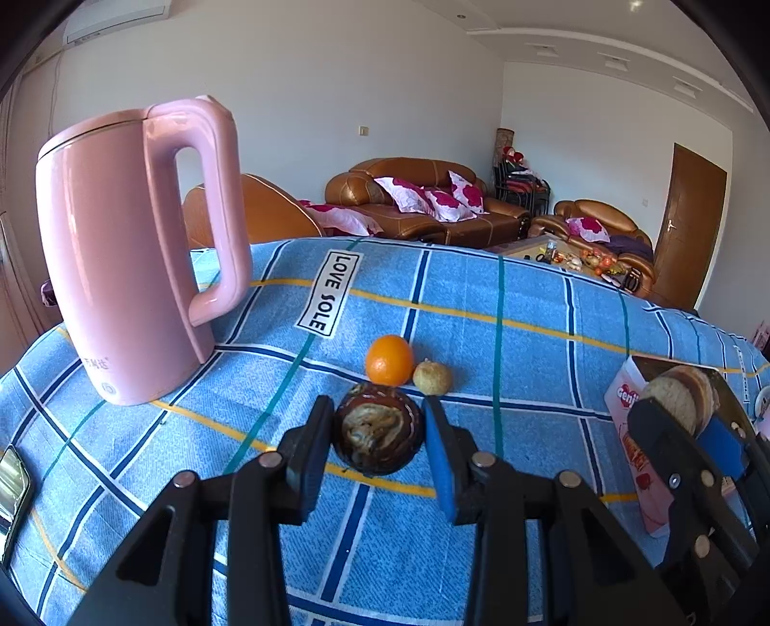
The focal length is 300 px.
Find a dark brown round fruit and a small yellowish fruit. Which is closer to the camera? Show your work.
Dark brown round fruit: pixel (376, 435), depth ~ 10.1 cm
Small yellowish fruit: pixel (432, 378), depth ~ 20.6 cm
Comparison: 10.1 < 20.6
Closer to the camera: dark brown round fruit
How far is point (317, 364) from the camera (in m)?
0.230
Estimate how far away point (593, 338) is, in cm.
23.8
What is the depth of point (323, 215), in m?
1.238
